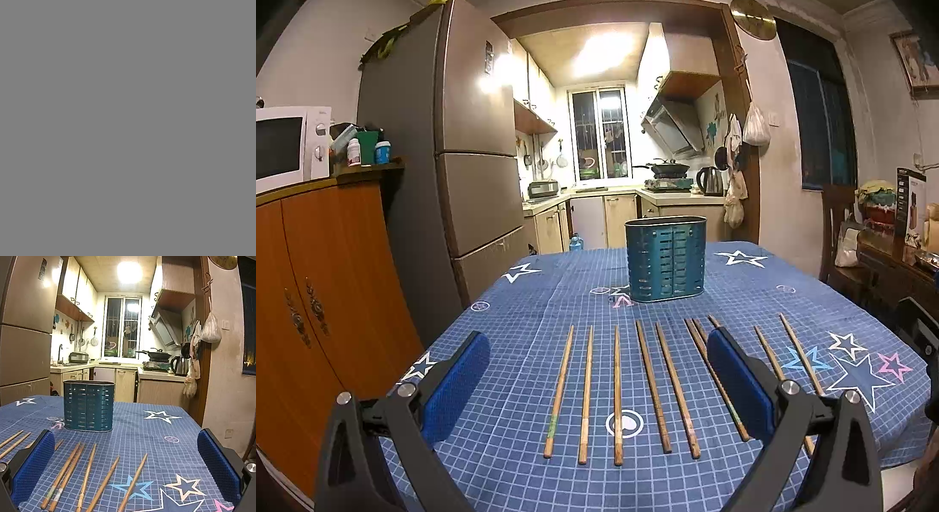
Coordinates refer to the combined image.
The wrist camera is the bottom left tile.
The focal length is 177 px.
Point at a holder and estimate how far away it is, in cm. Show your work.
Pixel: (88, 406)
Edge pixels: (63, 404), (113, 407)
Size in the image = √((113 − 63)² + (407 − 404)²) = 50 px
Actual size ≈ 14.7 cm
Distance = focal length × actual size / size in the image = 177 × 14.7 / 50 = 52.0 cm
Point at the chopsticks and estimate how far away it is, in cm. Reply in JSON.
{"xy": [85, 481], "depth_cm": 26.0}
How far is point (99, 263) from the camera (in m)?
2.196
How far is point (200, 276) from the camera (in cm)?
135.8
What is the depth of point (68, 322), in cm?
303.8
